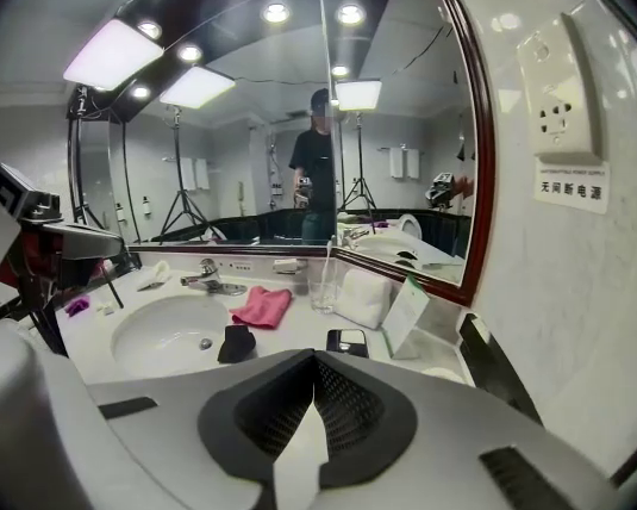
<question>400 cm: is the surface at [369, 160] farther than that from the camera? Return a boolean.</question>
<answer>false</answer>
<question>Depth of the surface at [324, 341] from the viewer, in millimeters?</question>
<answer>Estimated at 368 mm.</answer>
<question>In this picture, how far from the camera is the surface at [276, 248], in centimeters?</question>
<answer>The depth is 60 cm.</answer>
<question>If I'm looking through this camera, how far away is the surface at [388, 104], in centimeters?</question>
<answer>Looks like 169 cm.</answer>
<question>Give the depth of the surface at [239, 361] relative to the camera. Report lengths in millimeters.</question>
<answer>Its depth is about 303 mm.</answer>
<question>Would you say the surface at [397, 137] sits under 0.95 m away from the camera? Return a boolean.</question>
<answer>false</answer>
